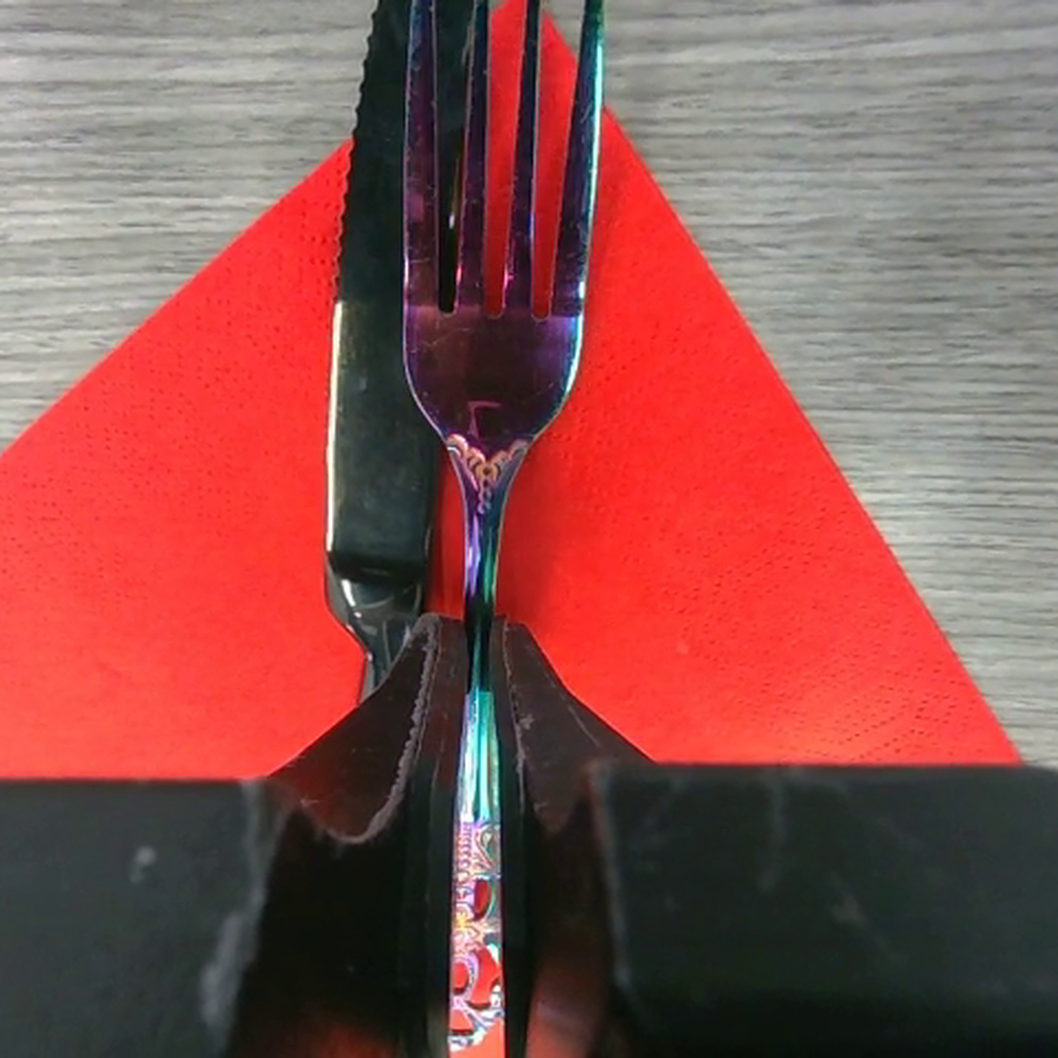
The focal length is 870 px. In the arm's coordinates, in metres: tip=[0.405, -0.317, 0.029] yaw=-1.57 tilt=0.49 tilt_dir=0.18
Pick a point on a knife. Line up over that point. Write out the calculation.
Knife: pixel (382, 446)
Spot straight below the gripper: (479, 612)
Offset right in the image ≈ -0.016 m
Offset up in the image ≈ 0.033 m
Image right, in the arm's axes = (cos(yaw), sin(yaw)) = (cos(-1.57), sin(-1.57)) = (0.001, -1.000)
Image up, in the arm's axes = (-sin(yaw), cos(yaw)) = (1.000, 0.001)
Move = offset right × image right + offset up × image up = -0.016 × (0.001, -1.000) + 0.033 × (1.000, 0.001) = (0.033, 0.016) m
Goal = tip + move = (0.405, -0.317) + (0.033, 0.016) = (0.438, -0.301) m
Length of the move = √(0.033² + 0.016²) = 0.037 m
Already lined up (within 0.02 m)? 0.037 ≥ 0.02, so no
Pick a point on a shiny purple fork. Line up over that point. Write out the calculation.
Shiny purple fork: pixel (488, 375)
Spot straight below the gripper: (479, 612)
Offset right in the image ≈ 0.002 m
Offset up in the image ≈ 0.046 m
Image right, in the arm's axes = (cos(yaw), sin(yaw)) = (cos(-1.57), sin(-1.57)) = (0.001, -1.000)
Image up, in the arm's axes = (-sin(yaw), cos(yaw)) = (1.000, 0.001)
Move = offset right × image right + offset up × image up = 0.002 × (0.001, -1.000) + 0.046 × (1.000, 0.001) = (0.046, -0.002) m
Goal = tip + move = (0.405, -0.317) + (0.046, -0.002) = (0.451, -0.319) m
Length of the move = √(0.046² + (-0.002)²) = 0.046 m
Already lined up (within 0.02 m)? 0.046 ≥ 0.02, so no
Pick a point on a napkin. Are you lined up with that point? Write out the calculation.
Napkin: pixel (106, 611)
Spot straight below the gripper: (479, 612)
Offset right in the image ≈ -0.073 m
Offset up in the image ≈ -0.005 m
Image right, in the arm's axes = (cos(yaw), sin(yaw)) = (cos(-1.57), sin(-1.57)) = (0.001, -1.000)
Image up, in the arm's axes = (-sin(yaw), cos(yaw)) = (1.000, 0.001)
Move = offset right × image right + offset up × image up = -0.073 × (0.001, -1.000) + (-0.005) × (1.000, 0.001) = (-0.005, 0.073) m
Goal = tip + move = (0.405, -0.317) + (-0.005, 0.073) = (0.400, -0.244) m
Length of the move = √((-0.005)² + 0.073²) = 0.073 m
Lined up (within 0.02 m)? 0.073 ≥ 0.02, so no
